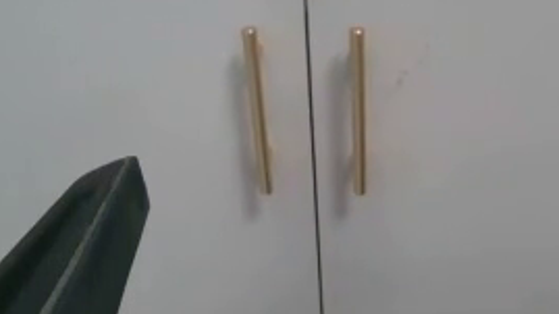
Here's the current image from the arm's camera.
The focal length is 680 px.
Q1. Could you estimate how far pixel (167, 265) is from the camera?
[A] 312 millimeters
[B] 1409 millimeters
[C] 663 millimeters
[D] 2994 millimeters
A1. C

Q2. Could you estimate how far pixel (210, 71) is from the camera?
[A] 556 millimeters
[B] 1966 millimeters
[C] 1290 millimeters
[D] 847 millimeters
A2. A

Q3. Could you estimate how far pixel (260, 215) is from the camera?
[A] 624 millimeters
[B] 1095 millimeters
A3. A

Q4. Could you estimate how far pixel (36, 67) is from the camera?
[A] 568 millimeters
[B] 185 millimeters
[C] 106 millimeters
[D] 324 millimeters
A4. A

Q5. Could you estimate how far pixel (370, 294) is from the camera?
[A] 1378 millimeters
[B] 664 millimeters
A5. B

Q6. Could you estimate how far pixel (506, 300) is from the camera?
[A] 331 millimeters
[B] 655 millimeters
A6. B

